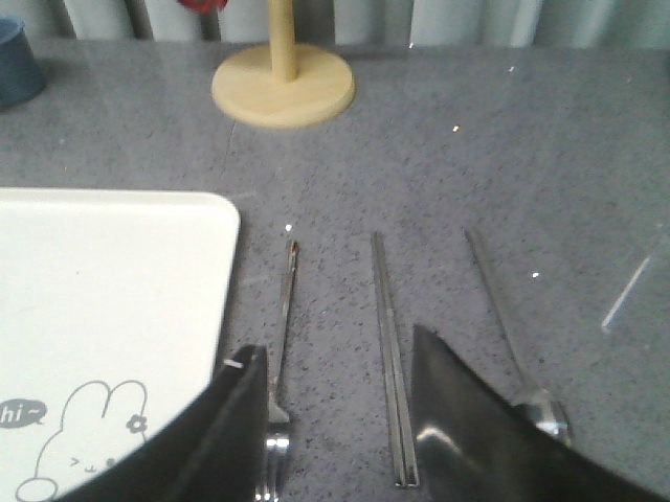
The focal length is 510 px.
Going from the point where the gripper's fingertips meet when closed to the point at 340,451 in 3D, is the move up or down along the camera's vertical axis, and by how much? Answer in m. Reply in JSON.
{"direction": "down", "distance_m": 0.090}

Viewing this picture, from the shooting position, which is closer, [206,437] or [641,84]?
[206,437]

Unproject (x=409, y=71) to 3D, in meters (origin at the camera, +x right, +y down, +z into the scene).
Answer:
(0.086, -0.184, 0.570)

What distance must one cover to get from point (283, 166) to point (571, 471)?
41.3 centimetres

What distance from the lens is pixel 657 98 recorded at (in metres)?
0.54

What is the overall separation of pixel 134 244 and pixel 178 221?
37 mm

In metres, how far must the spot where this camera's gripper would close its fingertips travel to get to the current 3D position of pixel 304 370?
0.22

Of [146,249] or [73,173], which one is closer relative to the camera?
[146,249]

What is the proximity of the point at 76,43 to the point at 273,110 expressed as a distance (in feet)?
0.92

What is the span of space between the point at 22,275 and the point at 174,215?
11.3 centimetres

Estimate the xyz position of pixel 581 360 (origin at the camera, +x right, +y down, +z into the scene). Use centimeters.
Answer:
(16.2, 7.9, 33.8)

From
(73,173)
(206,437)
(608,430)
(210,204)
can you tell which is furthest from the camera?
(73,173)

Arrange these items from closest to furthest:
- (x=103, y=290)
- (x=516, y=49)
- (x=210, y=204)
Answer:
(x=103, y=290) < (x=210, y=204) < (x=516, y=49)

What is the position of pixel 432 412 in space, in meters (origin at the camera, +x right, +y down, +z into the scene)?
(0.019, 0.032, 0.097)

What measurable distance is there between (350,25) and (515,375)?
17.53 inches

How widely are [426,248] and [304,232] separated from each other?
0.10 metres

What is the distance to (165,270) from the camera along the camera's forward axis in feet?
1.24

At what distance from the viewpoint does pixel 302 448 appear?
29.9cm

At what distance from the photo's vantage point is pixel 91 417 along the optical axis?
1.007 feet

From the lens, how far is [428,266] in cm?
38.8

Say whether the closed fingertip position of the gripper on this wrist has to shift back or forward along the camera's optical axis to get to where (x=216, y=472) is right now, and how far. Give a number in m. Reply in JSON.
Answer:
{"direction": "back", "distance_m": 0.044}

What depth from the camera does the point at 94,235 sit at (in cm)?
40.0

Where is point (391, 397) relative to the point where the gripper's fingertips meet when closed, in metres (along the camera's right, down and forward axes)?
(0.033, 0.066, 0.201)

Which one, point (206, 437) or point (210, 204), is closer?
point (206, 437)

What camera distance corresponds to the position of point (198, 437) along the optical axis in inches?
3.01

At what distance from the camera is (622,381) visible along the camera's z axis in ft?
1.08

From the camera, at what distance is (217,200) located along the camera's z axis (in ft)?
1.35
